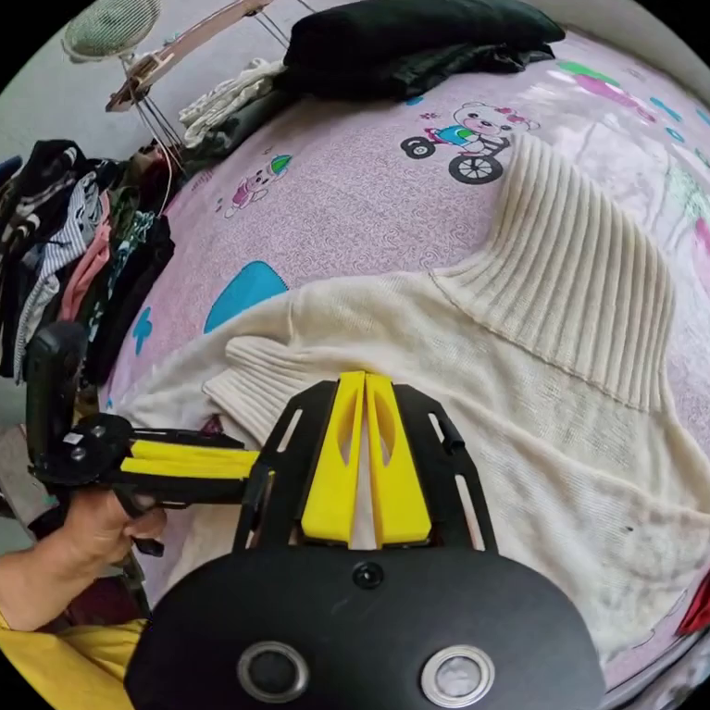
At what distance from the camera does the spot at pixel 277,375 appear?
about 8.1 in

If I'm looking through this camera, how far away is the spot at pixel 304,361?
about 7.9 in

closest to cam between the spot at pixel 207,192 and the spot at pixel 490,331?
the spot at pixel 490,331

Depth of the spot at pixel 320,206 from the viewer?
about 10.7 in

